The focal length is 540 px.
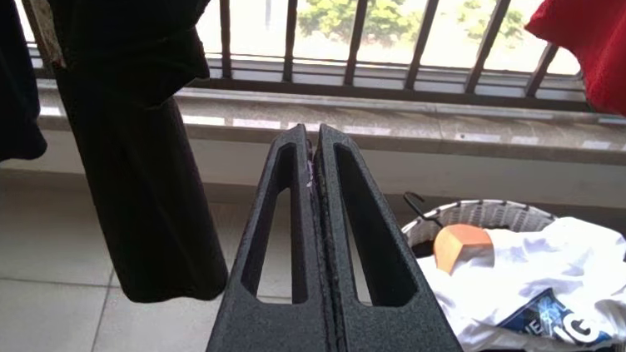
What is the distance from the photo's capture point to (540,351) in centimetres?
81.0

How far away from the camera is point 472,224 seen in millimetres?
984

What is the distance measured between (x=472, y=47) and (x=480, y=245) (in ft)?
1.79

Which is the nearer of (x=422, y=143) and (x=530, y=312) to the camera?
(x=530, y=312)

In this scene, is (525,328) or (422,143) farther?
(422,143)

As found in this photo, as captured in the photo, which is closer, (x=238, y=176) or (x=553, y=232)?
(x=553, y=232)

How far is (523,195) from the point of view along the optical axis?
136.1 cm

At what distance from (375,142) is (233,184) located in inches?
14.79

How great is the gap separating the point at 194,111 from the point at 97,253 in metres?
0.38

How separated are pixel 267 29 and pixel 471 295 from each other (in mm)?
708

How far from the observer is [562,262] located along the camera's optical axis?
0.90m

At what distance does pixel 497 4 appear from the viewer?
1177mm

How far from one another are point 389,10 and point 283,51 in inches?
9.81

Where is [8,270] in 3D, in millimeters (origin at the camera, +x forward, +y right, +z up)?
(1084, -643, -199)

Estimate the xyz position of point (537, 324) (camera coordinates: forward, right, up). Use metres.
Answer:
(0.814, 0.322, -0.215)

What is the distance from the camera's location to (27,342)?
1.01 m

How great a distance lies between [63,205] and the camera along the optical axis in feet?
3.92

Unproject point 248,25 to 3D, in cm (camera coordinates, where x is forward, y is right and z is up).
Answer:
(118.6, -14.6, 33.5)

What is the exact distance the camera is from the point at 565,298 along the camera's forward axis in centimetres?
85.3

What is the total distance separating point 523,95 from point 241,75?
63.5cm

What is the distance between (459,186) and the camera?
1.33 meters
